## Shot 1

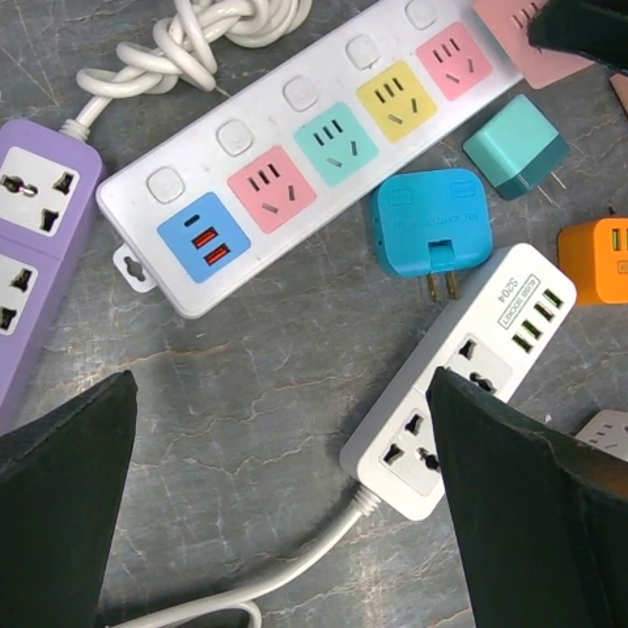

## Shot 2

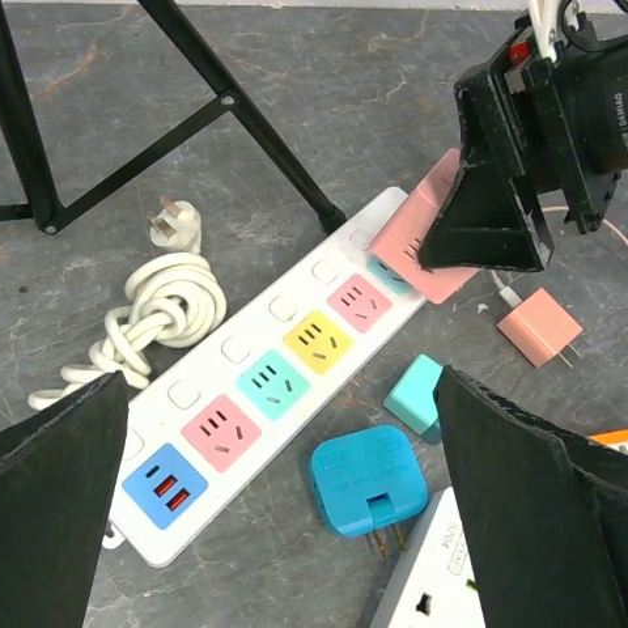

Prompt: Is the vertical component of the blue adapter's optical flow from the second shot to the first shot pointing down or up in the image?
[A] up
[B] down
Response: A

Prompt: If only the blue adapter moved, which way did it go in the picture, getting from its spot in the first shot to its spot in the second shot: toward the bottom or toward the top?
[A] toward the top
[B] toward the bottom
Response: B

